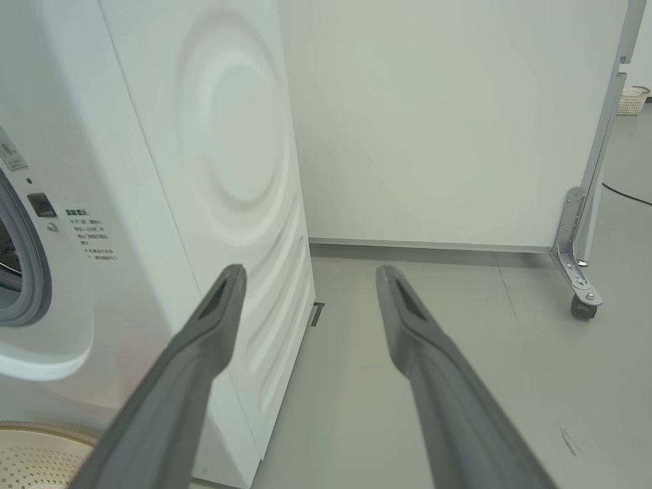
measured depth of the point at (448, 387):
6.8 cm
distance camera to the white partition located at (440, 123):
79.0 cm
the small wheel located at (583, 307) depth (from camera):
75.9 cm
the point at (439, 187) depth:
86.1 cm
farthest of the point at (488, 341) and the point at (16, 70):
the point at (488, 341)
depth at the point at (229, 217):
40.4 cm
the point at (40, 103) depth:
20.5 cm
